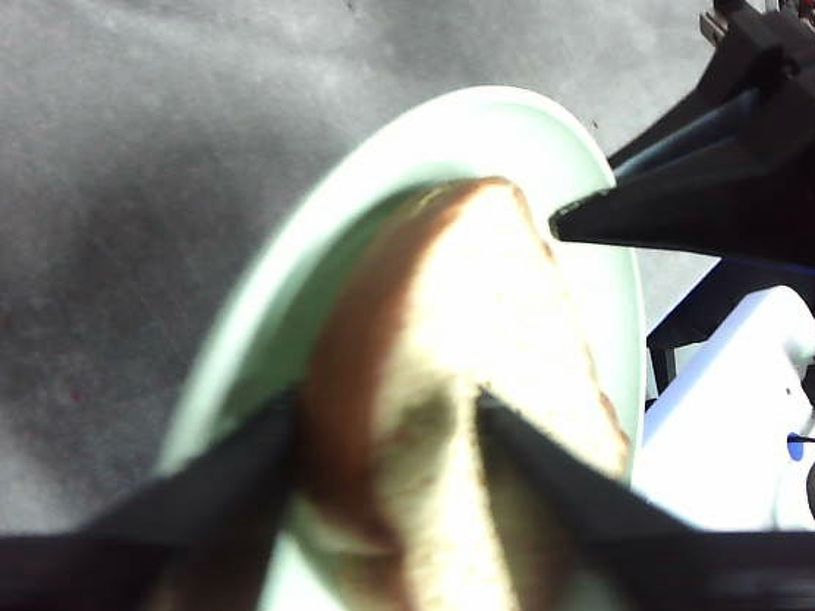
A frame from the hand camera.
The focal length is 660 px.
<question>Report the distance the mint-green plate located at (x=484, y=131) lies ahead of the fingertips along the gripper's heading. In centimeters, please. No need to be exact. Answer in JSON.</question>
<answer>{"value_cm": 4}</answer>
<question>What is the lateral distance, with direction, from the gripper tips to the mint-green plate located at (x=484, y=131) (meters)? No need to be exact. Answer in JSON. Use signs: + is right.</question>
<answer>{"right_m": 0.02}</answer>
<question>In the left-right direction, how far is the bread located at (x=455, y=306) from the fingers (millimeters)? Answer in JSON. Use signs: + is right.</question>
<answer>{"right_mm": 13}</answer>
